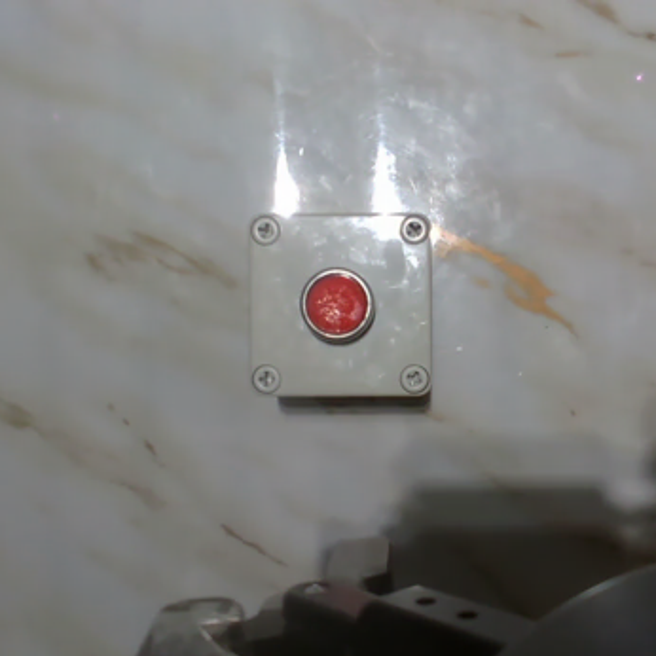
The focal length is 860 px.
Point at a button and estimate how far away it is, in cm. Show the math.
Pixel: (338, 300)
Endpoints: (337, 270), (337, 342)
Size in the image = 342 - 270 = 72 px
Actual size ≈ 2.8 cm
Distance = focal length * actual size / size in the image = 860 * 2.8 / 72 = 33.4 cm
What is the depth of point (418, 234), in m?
0.343
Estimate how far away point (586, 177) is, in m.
0.425
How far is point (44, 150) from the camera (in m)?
0.425
